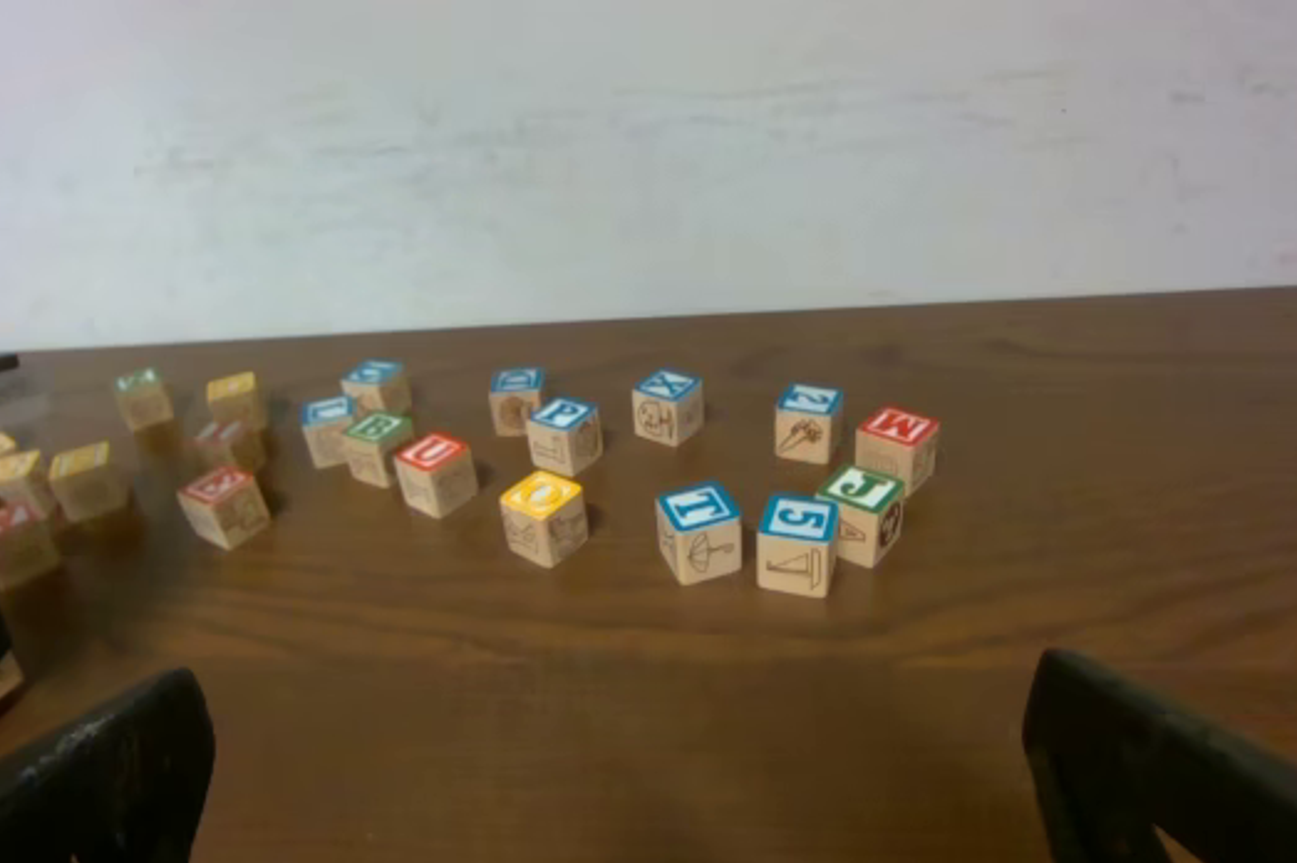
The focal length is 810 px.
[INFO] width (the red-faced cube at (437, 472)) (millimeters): 38
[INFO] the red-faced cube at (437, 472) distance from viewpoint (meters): 0.41
